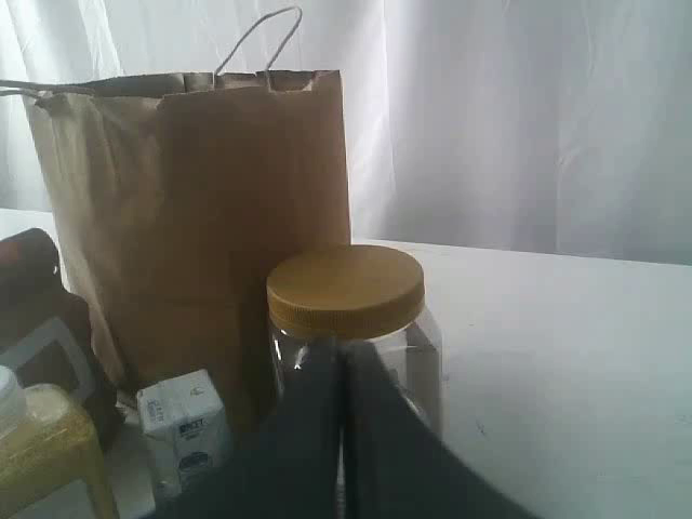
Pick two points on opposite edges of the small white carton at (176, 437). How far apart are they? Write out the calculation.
Actual size ~ 4.3 cm
Opposite edges: (146, 443), (227, 427)
Size in pixels = sqrt((227 - 146)**2 + (443 - 427)**2) = 83 px
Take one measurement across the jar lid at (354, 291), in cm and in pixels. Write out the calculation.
Actual size ~ 9.0 cm
Opposite edges: (267, 291), (424, 291)
Size in pixels = 424 - 267 = 157 px
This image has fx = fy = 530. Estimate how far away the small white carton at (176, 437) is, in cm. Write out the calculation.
Distance from the camera = focal length * actual size / size in pixels = 530 * 4.3 / 83 = 27.5 cm
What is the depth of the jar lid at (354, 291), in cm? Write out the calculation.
Distance from the camera = focal length * actual size / size in pixels = 530 * 9.0 / 157 = 30.4 cm
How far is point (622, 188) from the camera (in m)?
0.711
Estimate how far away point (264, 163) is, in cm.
33.3
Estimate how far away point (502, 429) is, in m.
0.405
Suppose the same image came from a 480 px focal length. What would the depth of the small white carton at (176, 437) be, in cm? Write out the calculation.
Distance from the camera = focal length * actual size / size in pixels = 480 * 4.3 / 83 = 24.9 cm
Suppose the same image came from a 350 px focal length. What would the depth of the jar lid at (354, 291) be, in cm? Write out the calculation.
Distance from the camera = focal length * actual size / size in pixels = 350 * 9.0 / 157 = 20.1 cm
